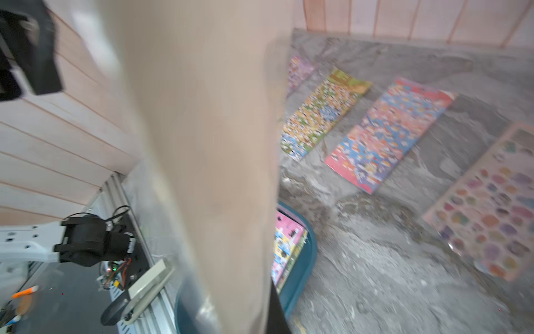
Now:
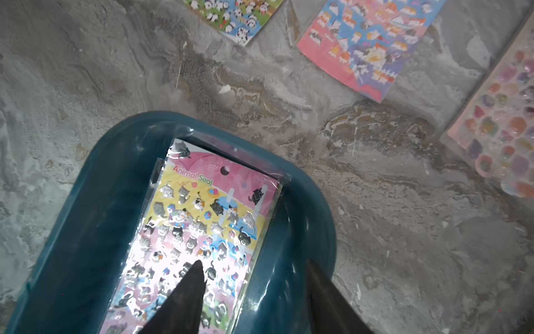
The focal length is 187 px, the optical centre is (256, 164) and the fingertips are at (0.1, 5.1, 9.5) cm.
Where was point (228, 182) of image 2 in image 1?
[280, 224]
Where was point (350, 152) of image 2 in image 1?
[352, 221]
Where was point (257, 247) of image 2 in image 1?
[290, 260]
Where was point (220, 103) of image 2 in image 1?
[283, 186]
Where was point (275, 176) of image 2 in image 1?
[303, 225]
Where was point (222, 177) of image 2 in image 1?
[278, 221]
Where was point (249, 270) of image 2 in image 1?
[284, 271]
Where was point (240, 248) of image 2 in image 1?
[281, 258]
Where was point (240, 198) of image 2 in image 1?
[285, 233]
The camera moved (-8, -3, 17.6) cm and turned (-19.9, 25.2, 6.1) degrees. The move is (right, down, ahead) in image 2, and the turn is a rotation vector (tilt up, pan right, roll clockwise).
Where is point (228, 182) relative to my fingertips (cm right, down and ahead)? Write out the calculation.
Match in image 1: (280, 224)
Lens distortion: small, but non-square pixels can throw off triangulation
Depth ≈ 15.9 cm
Right of the camera ≈ -2.3 cm
Down from the camera ≈ 1.4 cm
From the fingertips = (right, down, depth) - fingertips = (-2.3, 1.4, 15.9) - (0.1, 5.1, 9.5) = (-2.4, -3.7, 6.4) cm
If I closed now, would that point be between the fingertips? no
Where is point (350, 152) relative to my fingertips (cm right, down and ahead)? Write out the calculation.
Match in image 1: (352, 221)
Lens distortion: small
With the camera's turn undone = (352, 221) rotated by (19.9, -25.2, -6.1) degrees = (262, 146)
Parallax in x = 262 - 350 = -88 px
Pixels from centre = 262 - 256 = 6 px
Depth = (focal length × move right - pixels from centre × move ahead) / parallax = (187 × (-8) - 6 × 17.6) / (-88) = (-1496 - 105.6) / (-88) = -1601.6 / (-88) = 18.2 cm
Right of the camera = (x - centre x) × depth / focal length = (350 - 256) × 18.2 / 187 = 9.1 cm
Down from the camera = (y - centre y) × depth / focal length = (152 - 164) × 18.2 / 187 = -1.2 cm
From the fingertips = (right, down, depth) - fingertips = (9.1, -1.2, 18.2) - (0.1, 5.1, 9.5) = (9.0, -6.3, 8.7) cm
If I closed now, would that point be between the fingertips? no
